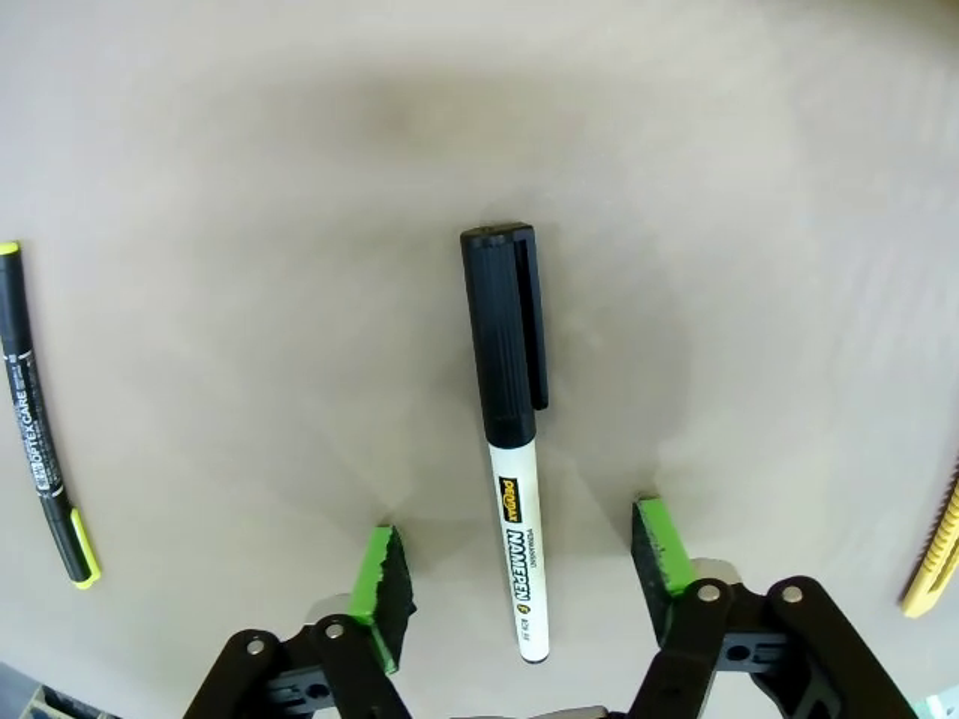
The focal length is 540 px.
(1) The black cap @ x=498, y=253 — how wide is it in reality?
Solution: 0.6in
